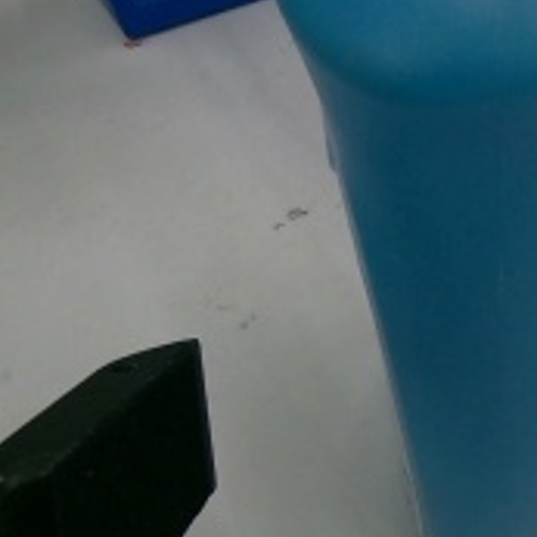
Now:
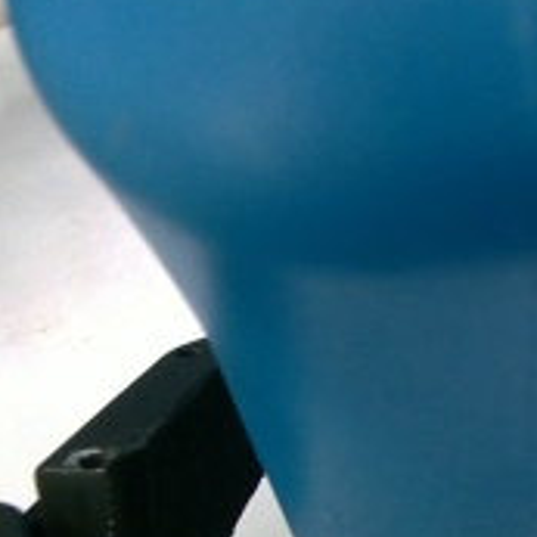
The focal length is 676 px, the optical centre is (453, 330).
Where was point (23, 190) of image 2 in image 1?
[55, 91]
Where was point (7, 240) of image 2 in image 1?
[48, 136]
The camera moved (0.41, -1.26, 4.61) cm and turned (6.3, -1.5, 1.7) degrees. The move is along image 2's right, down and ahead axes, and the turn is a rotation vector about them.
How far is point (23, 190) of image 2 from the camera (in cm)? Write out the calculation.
Same point in image 1: (55, 91)
Lens distortion: small
With the camera's turn undone = (55, 91) rotated by (-6.3, 1.5, -1.7) degrees = (85, 186)
Parallax in x = 85 - 23 = 62 px
Pixels from centre = 85 - 453 = -368 px
Depth = (focal length * move right - pixels from centre * move ahead) / parallax = (676 * 0.41 - (-368) * 4.61) / 62 = (277.16 - (-1696.48)) / 62 = 1973.64 / 62 = 31.8 cm
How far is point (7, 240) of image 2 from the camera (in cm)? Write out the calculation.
Same point in image 1: (48, 136)
Lens distortion: small
With the camera's turn undone = (48, 136) rotated by (-6.3, 1.5, -1.7) degrees = (77, 228)
Parallax in x = 77 - 7 = 70 px
Pixels from centre = 77 - 453 = -376 px
Depth = (focal length * move right - pixels from centre * move ahead) / parallax = (676 * 0.41 - (-376) * 4.61) / 70 = (277.16 - (-1733.36)) / 70 = 2010.52 / 70 = 28.7 cm
